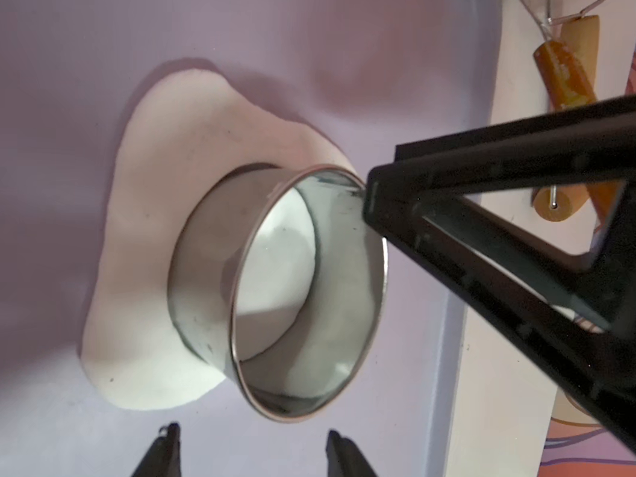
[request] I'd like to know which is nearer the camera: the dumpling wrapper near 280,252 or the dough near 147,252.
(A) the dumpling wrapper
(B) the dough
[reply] (B)
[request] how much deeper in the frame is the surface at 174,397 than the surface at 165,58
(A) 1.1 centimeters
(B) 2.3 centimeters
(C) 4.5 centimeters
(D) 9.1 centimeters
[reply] (B)
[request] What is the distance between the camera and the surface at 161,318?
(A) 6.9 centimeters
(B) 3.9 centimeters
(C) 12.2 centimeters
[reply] (C)
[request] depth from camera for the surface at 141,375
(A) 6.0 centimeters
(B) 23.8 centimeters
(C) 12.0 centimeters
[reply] (C)
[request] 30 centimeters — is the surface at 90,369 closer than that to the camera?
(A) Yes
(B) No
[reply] (A)
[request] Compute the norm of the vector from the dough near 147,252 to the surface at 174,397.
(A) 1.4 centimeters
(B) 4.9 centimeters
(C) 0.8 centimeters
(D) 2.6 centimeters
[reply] (B)
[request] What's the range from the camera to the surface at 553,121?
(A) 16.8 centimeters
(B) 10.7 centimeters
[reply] (B)
